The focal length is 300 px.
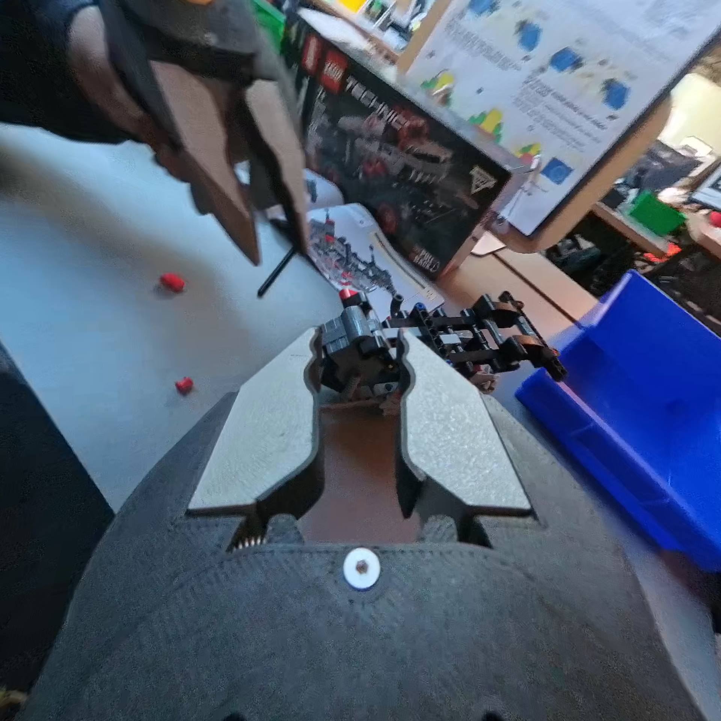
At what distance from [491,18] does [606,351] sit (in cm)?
48.7

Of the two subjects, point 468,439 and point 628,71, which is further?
point 628,71

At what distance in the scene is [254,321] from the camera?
0.25 m

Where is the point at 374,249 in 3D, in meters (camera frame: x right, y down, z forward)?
(0.018, -0.138, 0.376)

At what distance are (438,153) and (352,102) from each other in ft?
0.41

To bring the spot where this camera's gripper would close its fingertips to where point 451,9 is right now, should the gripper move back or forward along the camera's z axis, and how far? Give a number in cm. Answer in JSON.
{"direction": "forward", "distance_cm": 25.1}

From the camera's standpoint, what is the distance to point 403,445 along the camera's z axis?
7.7cm

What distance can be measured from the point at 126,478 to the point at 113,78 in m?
0.23

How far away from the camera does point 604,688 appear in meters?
0.04

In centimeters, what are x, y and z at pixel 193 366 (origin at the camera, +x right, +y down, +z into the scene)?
(-11.5, 0.4, 20.9)

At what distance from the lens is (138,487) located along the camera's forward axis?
2.58 inches

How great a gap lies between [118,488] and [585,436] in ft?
1.15

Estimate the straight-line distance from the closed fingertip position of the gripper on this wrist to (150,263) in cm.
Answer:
20.2

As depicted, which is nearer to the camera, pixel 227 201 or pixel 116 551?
pixel 116 551

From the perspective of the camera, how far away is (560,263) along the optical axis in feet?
6.57

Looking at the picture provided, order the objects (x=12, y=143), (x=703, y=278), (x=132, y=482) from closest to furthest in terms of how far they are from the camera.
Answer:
(x=132, y=482), (x=12, y=143), (x=703, y=278)

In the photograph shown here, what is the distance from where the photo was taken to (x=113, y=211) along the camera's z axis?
0.26 metres

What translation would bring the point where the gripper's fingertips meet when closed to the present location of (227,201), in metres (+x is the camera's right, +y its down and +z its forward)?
(-0.073, -0.074, 0.014)

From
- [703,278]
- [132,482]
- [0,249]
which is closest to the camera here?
[132,482]

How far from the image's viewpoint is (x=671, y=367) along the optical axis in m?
0.43

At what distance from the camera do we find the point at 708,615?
259 millimetres

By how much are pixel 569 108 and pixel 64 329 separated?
57.6 centimetres

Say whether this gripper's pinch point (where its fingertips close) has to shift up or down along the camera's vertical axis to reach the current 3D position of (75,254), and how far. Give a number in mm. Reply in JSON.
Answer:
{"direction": "up", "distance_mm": 64}

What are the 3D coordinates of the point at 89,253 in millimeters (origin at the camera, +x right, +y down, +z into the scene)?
(-203, -80, 227)

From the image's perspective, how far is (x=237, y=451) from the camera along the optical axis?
2.94 inches

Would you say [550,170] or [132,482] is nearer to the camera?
[132,482]

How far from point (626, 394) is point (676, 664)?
0.30 metres
